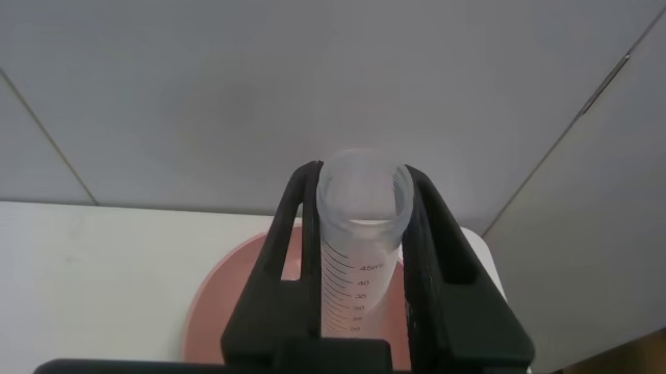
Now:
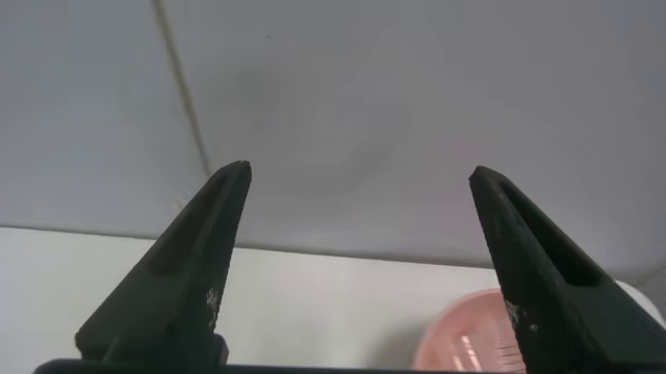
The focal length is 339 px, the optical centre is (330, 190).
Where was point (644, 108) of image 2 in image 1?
[412, 52]
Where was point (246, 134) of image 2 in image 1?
[60, 82]
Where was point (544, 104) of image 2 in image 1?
[321, 48]
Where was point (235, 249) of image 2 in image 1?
[100, 208]
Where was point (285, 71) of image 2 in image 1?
[68, 14]
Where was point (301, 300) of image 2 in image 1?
[155, 252]
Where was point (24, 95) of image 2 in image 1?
out of view
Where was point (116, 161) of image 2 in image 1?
out of view
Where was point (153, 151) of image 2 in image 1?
out of view
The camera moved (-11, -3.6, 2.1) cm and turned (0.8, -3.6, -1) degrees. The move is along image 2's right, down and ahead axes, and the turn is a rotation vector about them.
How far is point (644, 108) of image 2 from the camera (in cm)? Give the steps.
Match in image 1: (412, 52)
Lens distortion: small
With the camera's turn undone = (412, 52) rotated by (-0.8, 3.6, 1) degrees = (437, 57)
Disparity in x = 437 − 644 = -207 px
Pixels from centre = 437 − 330 = 107 px
Depth = (focal length × move right − pixels from centre × move ahead) / disparity = (339 × (-11) − 107 × 2.1) / (-207) = (-3729 − 224.7) / (-207) = -3953.7 / (-207) = 19.1 cm
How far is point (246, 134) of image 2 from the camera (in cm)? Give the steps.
Match in image 1: (60, 82)
Lens distortion: small
With the camera's turn undone = (60, 82) rotated by (-0.8, 3.6, 1) degrees = (96, 88)
Disparity in x = 96 − 246 = -150 px
Pixels from centre = 96 − 330 = -234 px
Depth = (focal length × move right − pixels from centre × move ahead) / disparity = (339 × (-11) − (-234) × 2.1) / (-150) = (-3729 − (-491.4)) / (-150) = -3237.6 / (-150) = 21.6 cm
